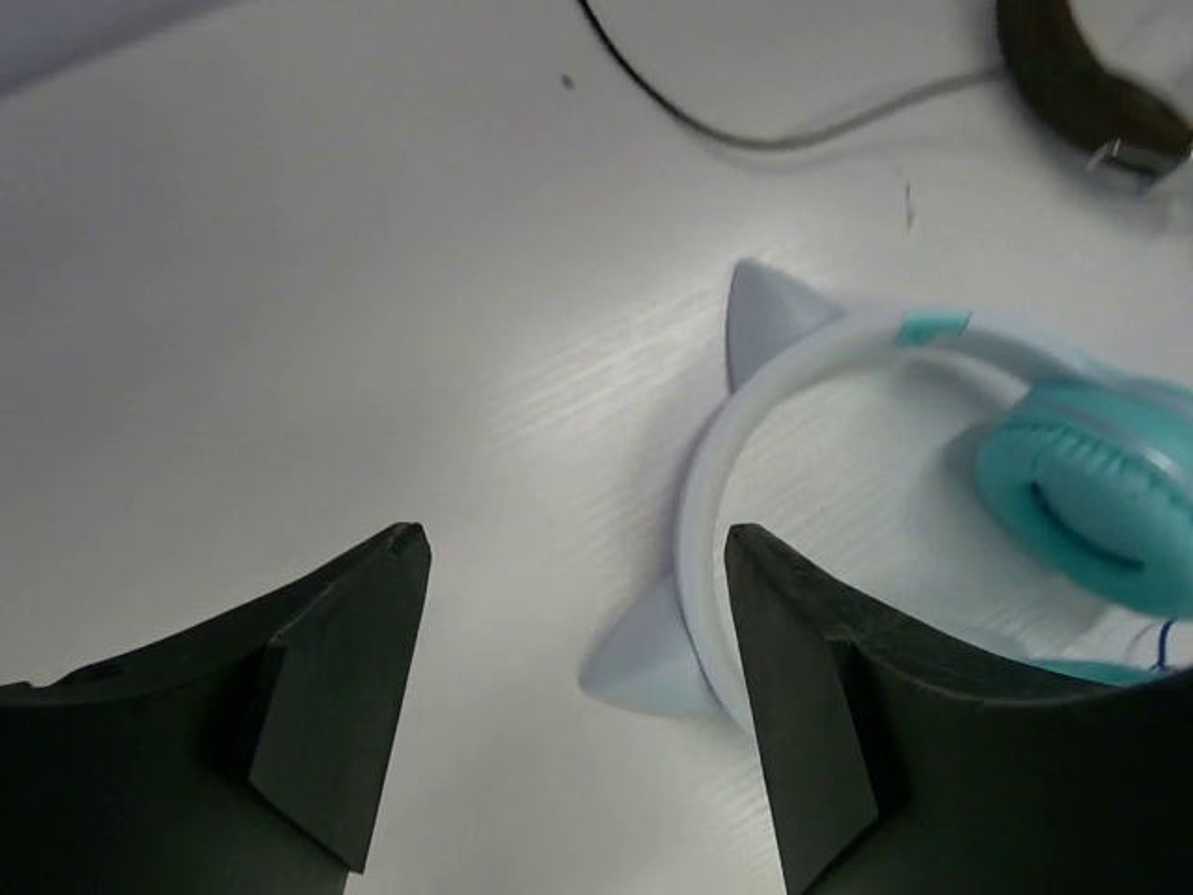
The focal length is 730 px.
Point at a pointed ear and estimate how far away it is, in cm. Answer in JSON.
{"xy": [772, 312], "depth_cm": 28.1}
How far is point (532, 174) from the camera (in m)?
0.276
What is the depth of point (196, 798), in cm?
6.7
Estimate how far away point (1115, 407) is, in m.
0.223
